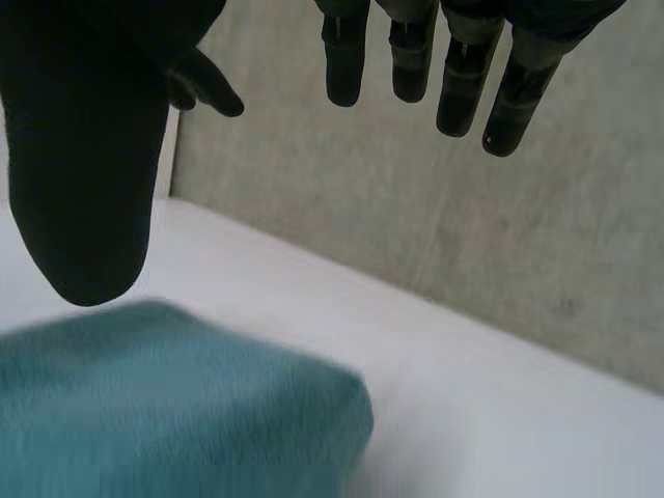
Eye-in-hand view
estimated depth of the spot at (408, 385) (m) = 0.418
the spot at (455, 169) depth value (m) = 0.605
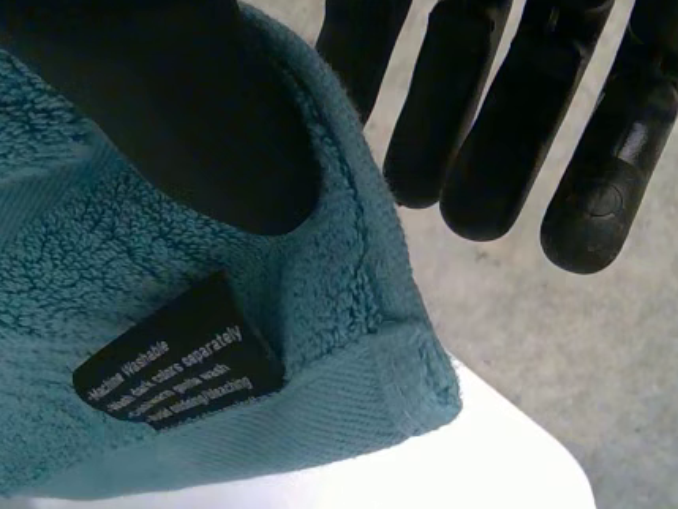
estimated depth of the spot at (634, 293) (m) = 0.625
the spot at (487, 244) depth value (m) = 0.652
